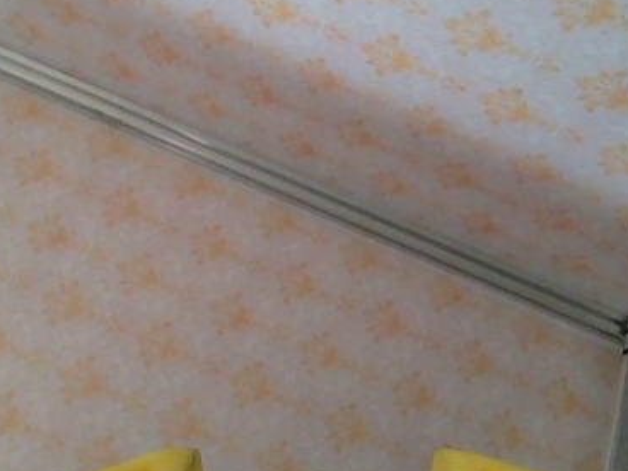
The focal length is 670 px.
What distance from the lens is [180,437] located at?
0.763 meters

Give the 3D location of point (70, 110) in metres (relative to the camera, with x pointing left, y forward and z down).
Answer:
(0.327, 0.895, -0.169)

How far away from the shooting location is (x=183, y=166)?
88.9 cm

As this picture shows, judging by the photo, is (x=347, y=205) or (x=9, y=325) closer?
(x=9, y=325)

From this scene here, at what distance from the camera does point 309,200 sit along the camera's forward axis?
879 mm

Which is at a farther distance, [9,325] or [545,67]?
[9,325]

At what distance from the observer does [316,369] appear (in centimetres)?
81.7

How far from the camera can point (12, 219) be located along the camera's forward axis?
32.59 inches

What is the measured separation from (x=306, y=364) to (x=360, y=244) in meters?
0.176

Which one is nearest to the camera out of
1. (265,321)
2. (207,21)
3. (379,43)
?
(379,43)

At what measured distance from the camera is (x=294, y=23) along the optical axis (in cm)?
64.1

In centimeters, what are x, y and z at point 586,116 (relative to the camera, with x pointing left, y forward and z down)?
(-24.7, 60.1, -10.8)

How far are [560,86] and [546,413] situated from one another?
0.447 metres

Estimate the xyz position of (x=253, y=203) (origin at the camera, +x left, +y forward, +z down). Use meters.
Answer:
(0.080, 0.886, -0.042)

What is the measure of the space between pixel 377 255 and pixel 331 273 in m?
0.069

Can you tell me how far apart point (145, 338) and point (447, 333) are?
14.90 inches

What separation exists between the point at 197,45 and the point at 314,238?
0.291 meters

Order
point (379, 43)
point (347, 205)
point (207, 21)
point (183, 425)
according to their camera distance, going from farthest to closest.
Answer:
point (347, 205) → point (183, 425) → point (207, 21) → point (379, 43)

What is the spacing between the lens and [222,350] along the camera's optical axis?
2.650 ft

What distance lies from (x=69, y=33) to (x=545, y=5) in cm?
56.0

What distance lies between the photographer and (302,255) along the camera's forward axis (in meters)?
0.870

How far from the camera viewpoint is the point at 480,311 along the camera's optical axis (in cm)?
87.9

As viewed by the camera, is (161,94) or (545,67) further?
(161,94)
